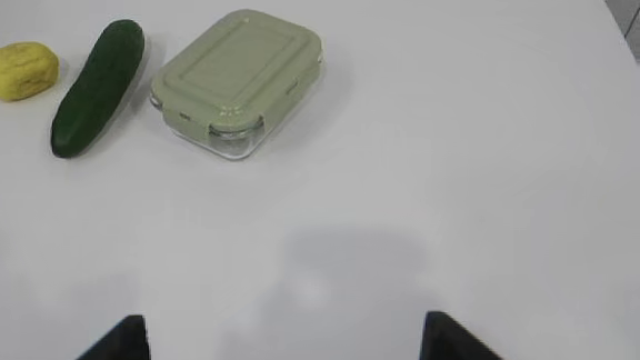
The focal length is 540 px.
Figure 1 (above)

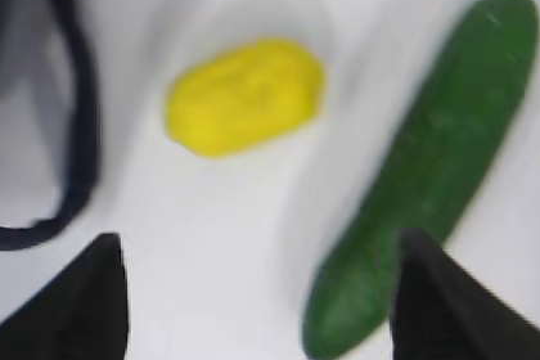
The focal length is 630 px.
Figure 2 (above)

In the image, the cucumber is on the right.
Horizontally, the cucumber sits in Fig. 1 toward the left.
